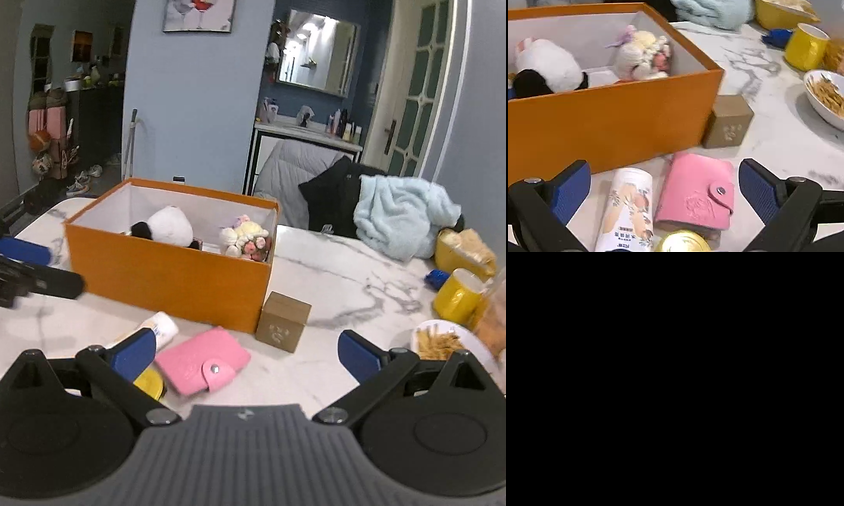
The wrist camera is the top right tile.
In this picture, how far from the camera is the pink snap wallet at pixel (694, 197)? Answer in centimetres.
It's about 32.0 cm away.
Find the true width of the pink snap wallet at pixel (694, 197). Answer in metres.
0.078 m wide.
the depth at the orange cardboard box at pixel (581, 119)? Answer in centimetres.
Approximately 28.8 cm.
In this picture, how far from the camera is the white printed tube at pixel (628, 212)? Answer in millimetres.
Close to 288 mm.
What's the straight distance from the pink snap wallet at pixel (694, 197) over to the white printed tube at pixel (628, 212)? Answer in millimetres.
Approximately 73 mm.
